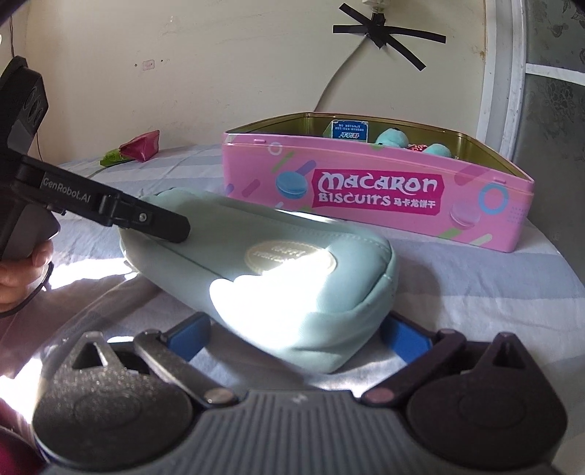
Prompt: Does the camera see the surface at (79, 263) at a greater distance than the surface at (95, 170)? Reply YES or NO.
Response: NO

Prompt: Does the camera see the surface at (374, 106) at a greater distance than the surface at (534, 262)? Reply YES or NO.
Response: YES

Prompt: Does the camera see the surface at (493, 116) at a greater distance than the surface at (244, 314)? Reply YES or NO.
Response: YES

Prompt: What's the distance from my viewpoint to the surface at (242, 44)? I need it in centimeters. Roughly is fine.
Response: around 41 cm

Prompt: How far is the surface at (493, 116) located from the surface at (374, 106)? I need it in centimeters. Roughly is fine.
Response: around 26 cm

